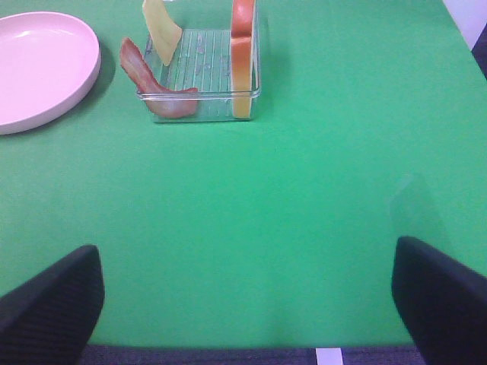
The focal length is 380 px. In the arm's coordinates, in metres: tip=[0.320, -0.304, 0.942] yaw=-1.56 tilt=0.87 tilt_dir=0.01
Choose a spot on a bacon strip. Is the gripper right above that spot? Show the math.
Bacon strip: at (145, 76)
Where the gripper would land: (237, 337)
Offset right in the picture ~ -0.096 m
Offset up in the picture ~ 0.248 m
Picture right, in the arm's axes = (cos(yaw), sin(yaw)) = (cos(-1.56), sin(-1.56)) = (0.011, -1.000)
Picture up, in the arm's axes = (-sin(yaw), cos(yaw)) = (1.000, 0.011)
Move = offset right * picture right + offset up * picture up = -0.096 * (0.011, -1.000) + 0.248 * (1.000, 0.011) = (0.247, 0.099) m
Target = tip + move = (0.320, -0.304) + (0.247, 0.099) = (0.567, -0.205) m
Distance to move = sqrt(0.247**2 + 0.099**2) = 0.266 m
Lined up (within 0.02 m)? 0.266 >= 0.02, so no
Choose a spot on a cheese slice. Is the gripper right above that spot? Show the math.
Cheese slice: at (161, 31)
Where the gripper would land: (237, 337)
Offset right in the picture ~ -0.093 m
Offset up in the picture ~ 0.347 m
Picture right, in the arm's axes = (cos(yaw), sin(yaw)) = (cos(-1.56), sin(-1.56)) = (0.011, -1.000)
Picture up, in the arm's axes = (-sin(yaw), cos(yaw)) = (1.000, 0.011)
Move = offset right * picture right + offset up * picture up = -0.093 * (0.011, -1.000) + 0.347 * (1.000, 0.011) = (0.346, 0.097) m
Target = tip + move = (0.320, -0.304) + (0.346, 0.097) = (0.666, -0.207) m
Distance to move = sqrt(0.346**2 + 0.097**2) = 0.359 m
Lined up (within 0.02 m)? 0.359 >= 0.02, so no
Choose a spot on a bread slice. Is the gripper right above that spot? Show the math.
Bread slice: at (242, 57)
Where the gripper would land: (237, 337)
Offset right in the picture ~ 0.005 m
Offset up in the picture ~ 0.239 m
Picture right, in the arm's axes = (cos(yaw), sin(yaw)) = (cos(-1.56), sin(-1.56)) = (0.011, -1.000)
Picture up, in the arm's axes = (-sin(yaw), cos(yaw)) = (1.000, 0.011)
Move = offset right * picture right + offset up * picture up = 0.005 * (0.011, -1.000) + 0.239 * (1.000, 0.011) = (0.239, -0.002) m
Target = tip + move = (0.320, -0.304) + (0.239, -0.002) = (0.559, -0.306) m
Distance to move = sqrt(0.239**2 + (-0.002)**2) = 0.239 m
Lined up (within 0.02 m)? 0.239 >= 0.02, so no
